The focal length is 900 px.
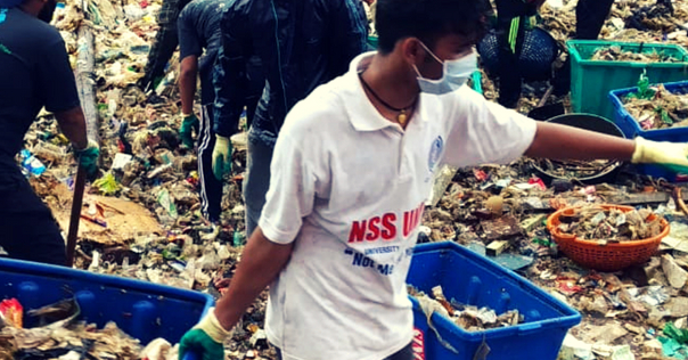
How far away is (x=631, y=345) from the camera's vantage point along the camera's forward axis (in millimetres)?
4511

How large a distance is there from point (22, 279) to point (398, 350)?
1.26m

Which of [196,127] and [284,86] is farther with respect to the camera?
[196,127]

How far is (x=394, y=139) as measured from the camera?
2373mm

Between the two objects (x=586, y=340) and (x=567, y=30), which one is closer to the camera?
(x=586, y=340)

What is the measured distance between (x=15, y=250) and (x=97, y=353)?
4.08ft

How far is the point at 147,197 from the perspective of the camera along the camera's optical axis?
5.95 meters

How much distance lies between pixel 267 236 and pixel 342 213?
0.21 m

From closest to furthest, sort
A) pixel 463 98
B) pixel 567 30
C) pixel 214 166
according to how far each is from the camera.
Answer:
1. pixel 463 98
2. pixel 214 166
3. pixel 567 30

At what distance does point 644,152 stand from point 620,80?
402 cm

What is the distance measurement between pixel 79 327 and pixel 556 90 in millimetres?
5511

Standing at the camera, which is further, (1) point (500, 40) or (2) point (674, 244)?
(1) point (500, 40)

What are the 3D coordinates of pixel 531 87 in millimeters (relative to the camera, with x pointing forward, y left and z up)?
(7690, -1542, 774)

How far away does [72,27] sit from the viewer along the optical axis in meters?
8.62

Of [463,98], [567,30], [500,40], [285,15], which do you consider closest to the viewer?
[463,98]

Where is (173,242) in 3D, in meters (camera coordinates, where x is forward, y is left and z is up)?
(5.42, 1.03, -0.38)

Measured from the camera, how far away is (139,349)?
2.76 meters

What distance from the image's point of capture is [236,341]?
4.38m

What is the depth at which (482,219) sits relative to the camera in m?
5.76

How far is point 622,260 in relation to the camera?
5.03 m

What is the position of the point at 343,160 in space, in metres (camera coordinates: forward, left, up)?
(2.31, 0.00, 0.05)

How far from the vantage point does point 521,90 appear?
7.40m

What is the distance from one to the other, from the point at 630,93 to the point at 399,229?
4540mm
